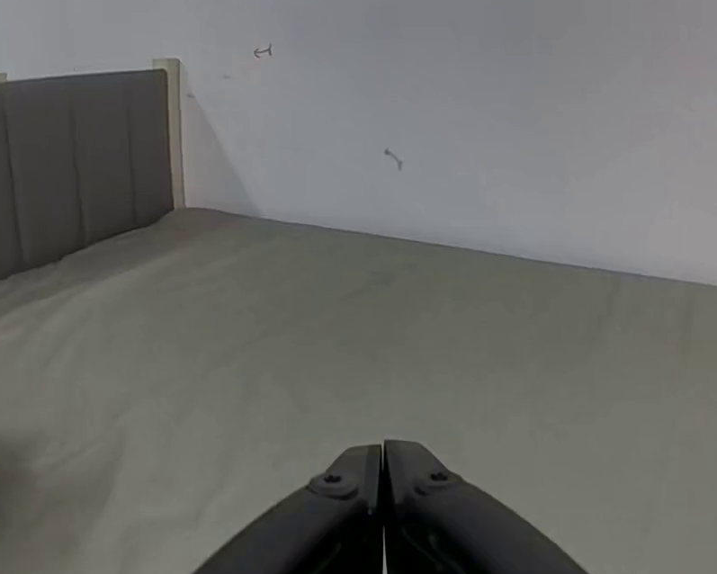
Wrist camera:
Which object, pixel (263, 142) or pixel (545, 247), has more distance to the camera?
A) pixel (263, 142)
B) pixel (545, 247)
A
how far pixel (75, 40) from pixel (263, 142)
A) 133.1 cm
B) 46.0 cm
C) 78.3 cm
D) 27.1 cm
C
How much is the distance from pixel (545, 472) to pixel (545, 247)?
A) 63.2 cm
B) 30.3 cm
A
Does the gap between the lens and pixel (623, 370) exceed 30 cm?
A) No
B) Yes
B
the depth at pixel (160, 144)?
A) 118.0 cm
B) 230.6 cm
A
